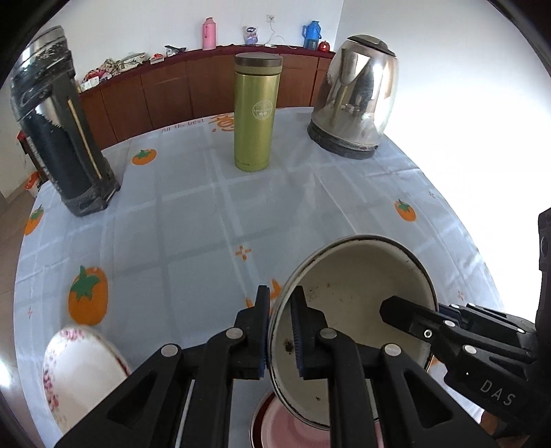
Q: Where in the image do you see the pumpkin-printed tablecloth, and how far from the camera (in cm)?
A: (193, 221), 27.3 centimeters
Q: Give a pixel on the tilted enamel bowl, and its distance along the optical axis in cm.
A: (358, 276), 12.7 centimeters
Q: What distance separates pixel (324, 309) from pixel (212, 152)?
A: Around 33.9 centimeters.
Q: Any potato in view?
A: No.
